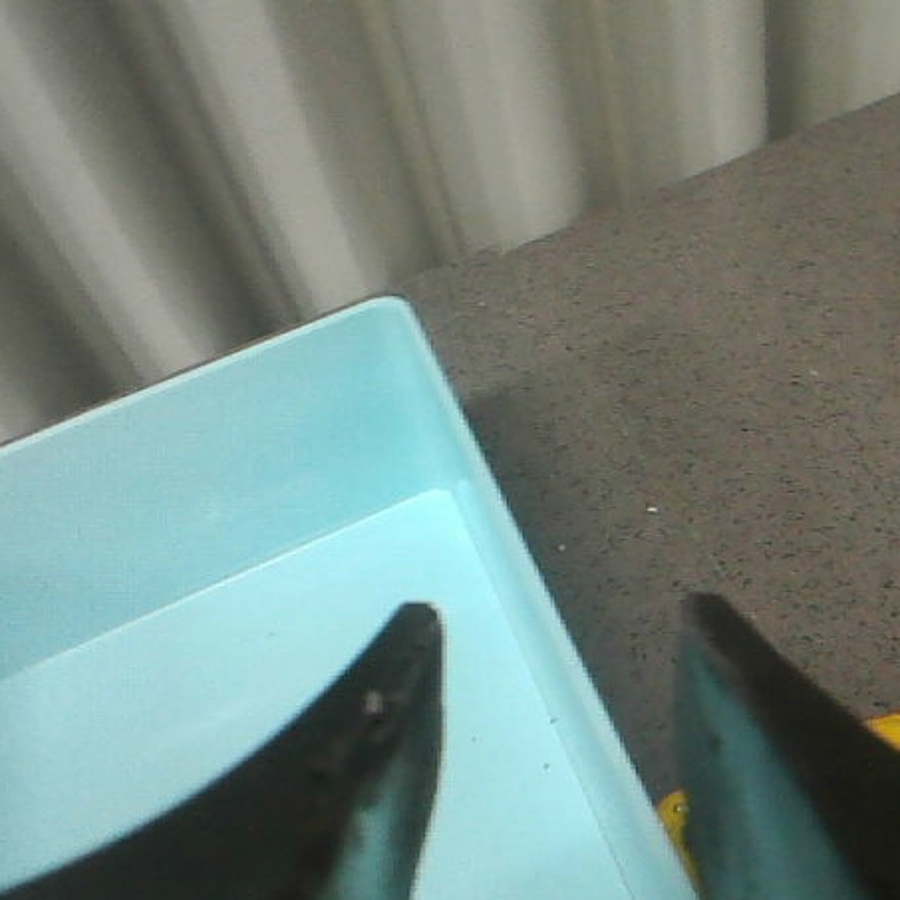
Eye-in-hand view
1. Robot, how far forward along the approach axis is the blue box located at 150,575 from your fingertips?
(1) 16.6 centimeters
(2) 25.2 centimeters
2
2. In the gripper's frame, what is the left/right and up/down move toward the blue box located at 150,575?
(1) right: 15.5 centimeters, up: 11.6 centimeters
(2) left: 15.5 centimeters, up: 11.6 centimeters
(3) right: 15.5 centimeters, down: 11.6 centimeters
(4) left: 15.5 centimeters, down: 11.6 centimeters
4
